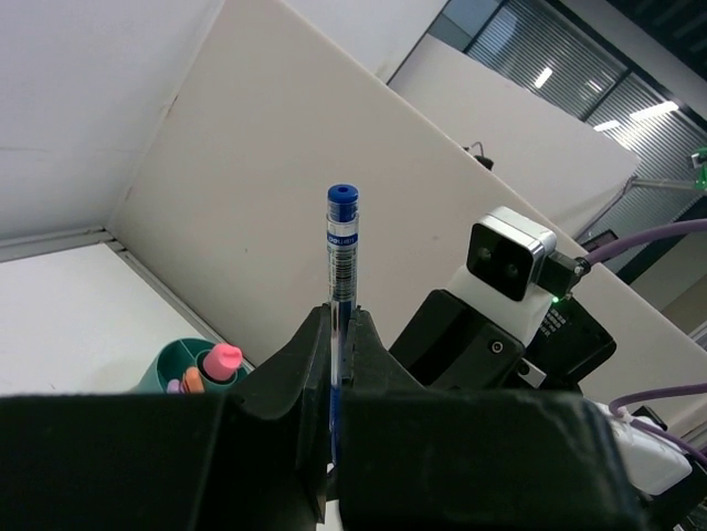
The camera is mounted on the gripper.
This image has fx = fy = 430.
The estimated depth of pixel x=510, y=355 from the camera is 0.22 m.
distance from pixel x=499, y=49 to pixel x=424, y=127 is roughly 3.19 m
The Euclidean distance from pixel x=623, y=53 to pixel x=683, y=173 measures 0.98 m.
